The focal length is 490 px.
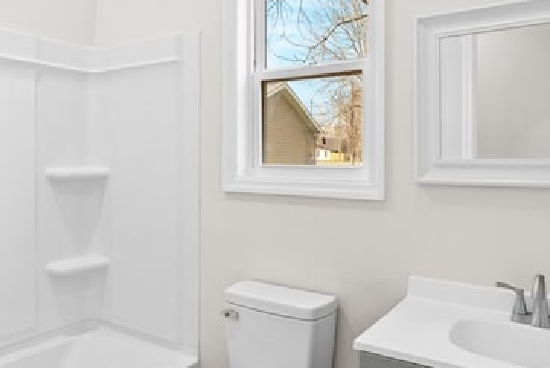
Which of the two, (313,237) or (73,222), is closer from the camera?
(313,237)

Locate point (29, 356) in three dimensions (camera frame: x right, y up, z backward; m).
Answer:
(-1.12, -0.79, -2.21)

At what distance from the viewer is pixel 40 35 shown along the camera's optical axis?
233cm

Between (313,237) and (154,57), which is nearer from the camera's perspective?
(313,237)

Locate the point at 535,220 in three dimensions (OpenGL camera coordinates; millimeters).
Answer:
(784, -110, -1483)

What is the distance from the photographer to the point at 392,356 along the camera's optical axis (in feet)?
4.09

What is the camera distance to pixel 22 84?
2.21 meters

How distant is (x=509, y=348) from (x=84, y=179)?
2.03 meters

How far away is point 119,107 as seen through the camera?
8.05ft

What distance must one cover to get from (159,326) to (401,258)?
50.0 inches

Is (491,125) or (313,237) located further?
(313,237)

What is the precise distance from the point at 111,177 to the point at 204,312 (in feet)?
2.83

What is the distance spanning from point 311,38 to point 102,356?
5.94ft

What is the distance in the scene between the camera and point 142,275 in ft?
7.87

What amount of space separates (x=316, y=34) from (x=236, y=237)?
3.03ft

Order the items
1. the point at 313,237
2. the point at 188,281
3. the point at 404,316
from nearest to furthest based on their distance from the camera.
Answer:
1. the point at 404,316
2. the point at 313,237
3. the point at 188,281

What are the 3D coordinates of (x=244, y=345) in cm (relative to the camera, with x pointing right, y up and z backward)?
(-12, -62, -188)

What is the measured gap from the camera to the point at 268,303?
5.91 ft

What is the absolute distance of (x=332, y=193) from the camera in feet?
6.00

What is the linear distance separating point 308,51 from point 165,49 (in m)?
0.70

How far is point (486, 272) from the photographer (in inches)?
61.4

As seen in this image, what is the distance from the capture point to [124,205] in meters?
2.47

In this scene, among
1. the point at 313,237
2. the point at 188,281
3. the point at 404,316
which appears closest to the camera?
the point at 404,316
